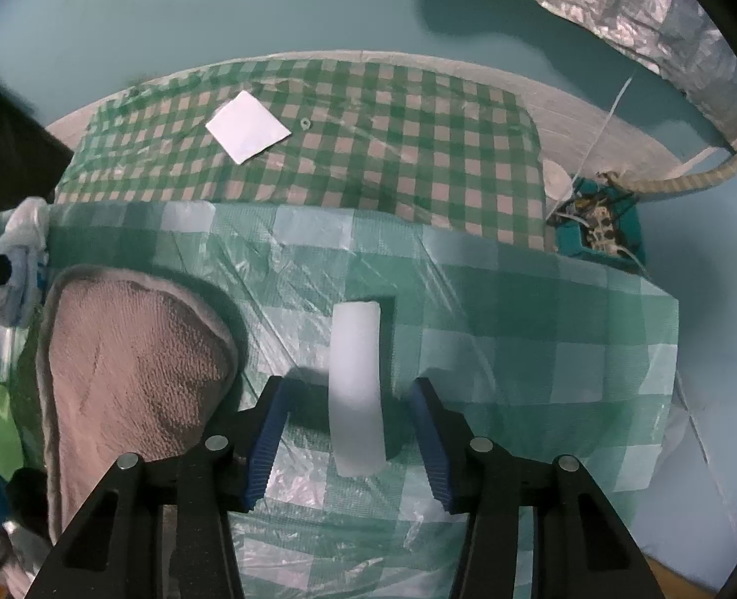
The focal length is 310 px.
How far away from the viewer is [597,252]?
78.8 centimetres

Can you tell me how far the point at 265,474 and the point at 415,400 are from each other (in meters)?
0.062

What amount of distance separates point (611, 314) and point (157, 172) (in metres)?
0.757

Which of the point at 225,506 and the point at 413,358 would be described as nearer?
the point at 225,506

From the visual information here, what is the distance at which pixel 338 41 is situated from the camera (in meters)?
0.472

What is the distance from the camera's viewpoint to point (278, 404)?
101 mm

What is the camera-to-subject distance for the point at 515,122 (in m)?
0.507

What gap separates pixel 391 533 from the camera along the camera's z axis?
4.48 inches

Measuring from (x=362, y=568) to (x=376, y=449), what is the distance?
73 millimetres

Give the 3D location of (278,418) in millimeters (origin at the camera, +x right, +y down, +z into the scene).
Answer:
(-31, 42, 99)

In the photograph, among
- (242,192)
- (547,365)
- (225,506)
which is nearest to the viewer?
(225,506)

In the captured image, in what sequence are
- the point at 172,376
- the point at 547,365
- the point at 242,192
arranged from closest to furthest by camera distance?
1. the point at 172,376
2. the point at 547,365
3. the point at 242,192

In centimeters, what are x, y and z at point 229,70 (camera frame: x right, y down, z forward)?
(-29.8, -51.9, 49.9)

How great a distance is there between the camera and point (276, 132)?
0.503m

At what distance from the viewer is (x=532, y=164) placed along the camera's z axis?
494 mm

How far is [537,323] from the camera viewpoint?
130 millimetres

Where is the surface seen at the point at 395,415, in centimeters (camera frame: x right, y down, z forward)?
(1.2, 4.9, 12.4)

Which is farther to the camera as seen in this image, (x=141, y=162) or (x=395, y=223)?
(x=141, y=162)

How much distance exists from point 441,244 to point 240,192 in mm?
459

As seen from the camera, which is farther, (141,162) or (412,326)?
(141,162)

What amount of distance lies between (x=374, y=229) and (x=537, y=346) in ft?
0.308

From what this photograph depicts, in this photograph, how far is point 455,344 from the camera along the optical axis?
0.129 meters
